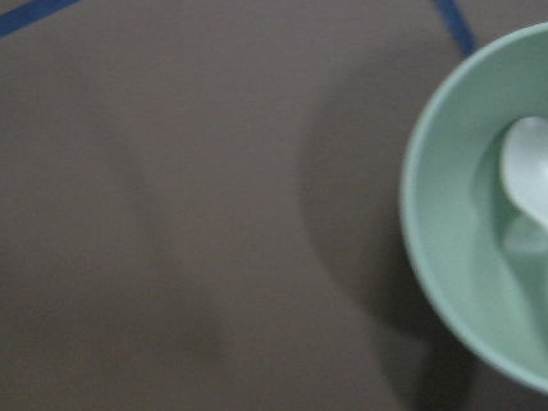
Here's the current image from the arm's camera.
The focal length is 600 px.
Prompt: Estimate depth: pixel (x=208, y=402). Answer in cm.
Response: 26.3 cm

Prompt: From where this photo was taken, how far away is pixel (x=153, y=410) in cm?
Response: 26.3 cm

Prompt: Please verify whether the lens is less than 13 cm from pixel (x=126, y=260). (yes/no)
Response: no

Prompt: Please tell me the depth of pixel (x=272, y=406) as seen from the camera. Answer in cm.
Response: 26.3 cm

Prompt: depth of pixel (x=76, y=73)
Answer in cm.
Response: 26.8 cm

Prompt: What's the camera depth reading for pixel (x=51, y=210) in cm?
Response: 26.6 cm

Prompt: What's the distance between pixel (x=290, y=209) and pixel (x=126, y=260) in cm?
Response: 7.7 cm

Prompt: Find the real distance, not the image one, between pixel (x=208, y=402) and pixel (x=272, y=406). Answer in cm.
Response: 2.8 cm

